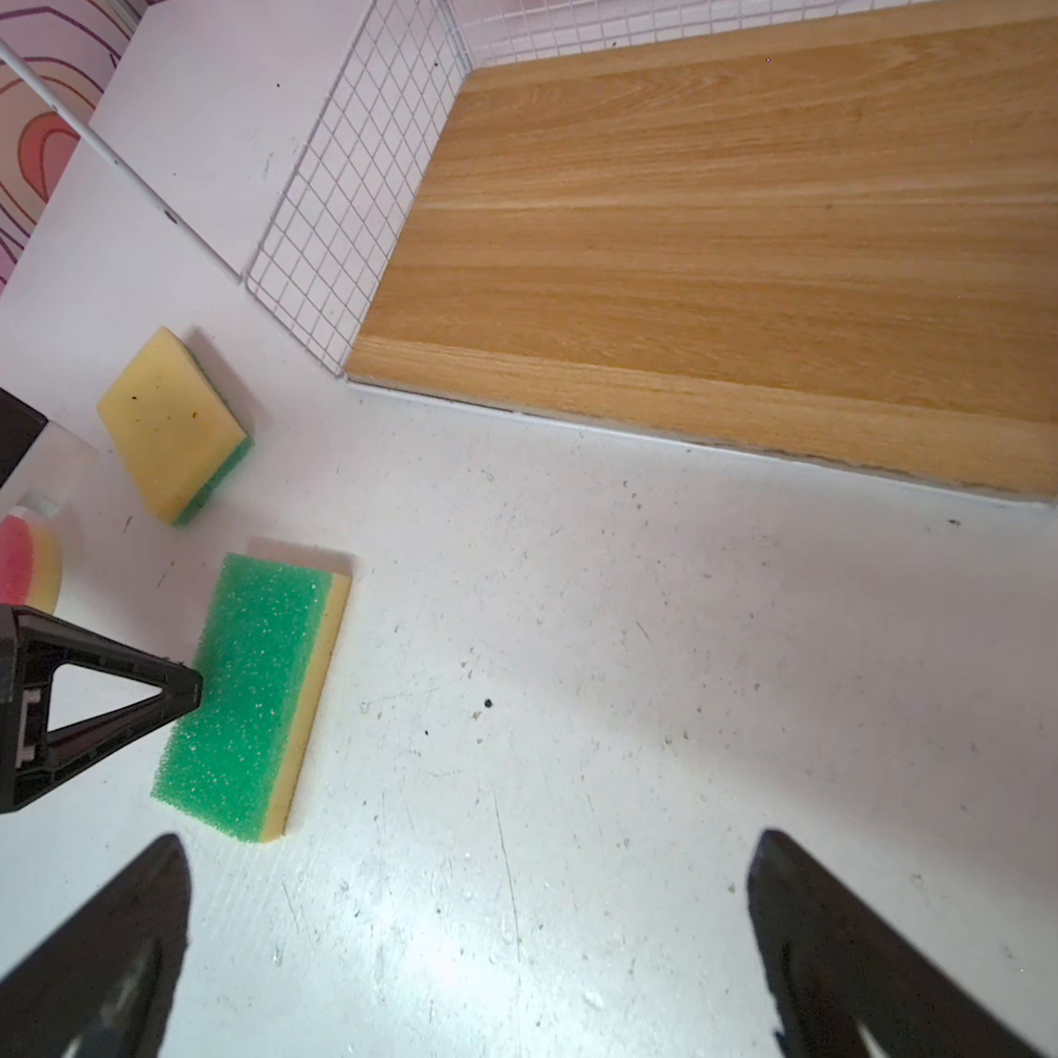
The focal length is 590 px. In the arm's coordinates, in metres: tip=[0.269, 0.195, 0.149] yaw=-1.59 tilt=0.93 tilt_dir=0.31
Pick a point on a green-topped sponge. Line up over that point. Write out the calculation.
Green-topped sponge: at (226, 777)
Going straight down, the gripper lands at: (620, 826)
Offset right in the image ≈ -0.178 m
Offset up in the image ≈ 0.016 m
Image right, in the arm's axes = (cos(yaw), sin(yaw)) = (cos(-1.59), sin(-1.59)) = (-0.019, -1.000)
Image up, in the arm's axes = (-sin(yaw), cos(yaw)) = (1.000, -0.019)
Move = offset right * image right + offset up * image up = -0.178 * (-0.019, -1.000) + 0.016 * (1.000, -0.019) = (0.019, 0.178) m
New position = tip + move = (0.269, 0.195) + (0.019, 0.178) = (0.288, 0.373) m
Length of the move = sqrt(0.019^2 + 0.178^2) = 0.179 m
Already lined up (within 0.02 m)? 0.179 >= 0.02, so no
